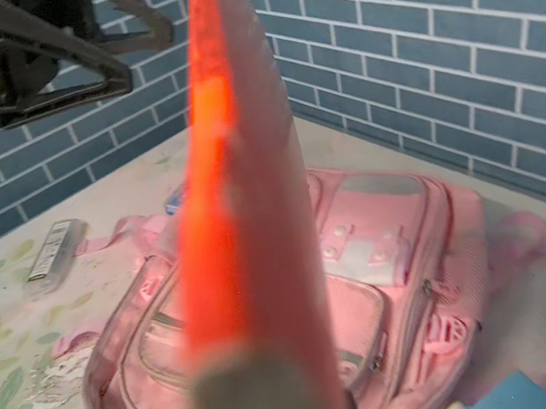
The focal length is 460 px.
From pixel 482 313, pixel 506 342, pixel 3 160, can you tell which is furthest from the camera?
pixel 3 160

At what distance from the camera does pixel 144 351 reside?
0.455m

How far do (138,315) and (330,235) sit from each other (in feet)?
0.730

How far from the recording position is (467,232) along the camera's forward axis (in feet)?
1.552

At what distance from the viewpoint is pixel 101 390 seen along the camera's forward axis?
45.8 centimetres

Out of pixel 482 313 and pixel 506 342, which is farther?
pixel 506 342

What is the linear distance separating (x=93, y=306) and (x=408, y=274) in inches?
15.44

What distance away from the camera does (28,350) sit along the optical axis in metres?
0.582

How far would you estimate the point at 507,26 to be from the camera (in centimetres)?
51.3

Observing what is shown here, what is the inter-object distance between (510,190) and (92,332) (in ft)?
1.860

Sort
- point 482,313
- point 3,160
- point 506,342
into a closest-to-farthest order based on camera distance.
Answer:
point 482,313 → point 506,342 → point 3,160

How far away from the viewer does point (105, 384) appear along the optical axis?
18.23 inches

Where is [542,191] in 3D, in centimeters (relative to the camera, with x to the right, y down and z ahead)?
(37.0, -1.7, 59.8)

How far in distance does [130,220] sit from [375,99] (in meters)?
0.428

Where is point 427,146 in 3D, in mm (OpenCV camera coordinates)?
(250, -87, 712)

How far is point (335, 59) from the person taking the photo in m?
0.763

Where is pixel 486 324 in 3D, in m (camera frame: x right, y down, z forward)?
(0.219, 0.113, 0.465)

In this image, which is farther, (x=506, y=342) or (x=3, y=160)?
(x=3, y=160)

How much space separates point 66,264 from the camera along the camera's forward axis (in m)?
0.679

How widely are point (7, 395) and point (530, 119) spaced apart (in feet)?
2.219

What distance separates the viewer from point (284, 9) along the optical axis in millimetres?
792

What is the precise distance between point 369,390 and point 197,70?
35.8 cm
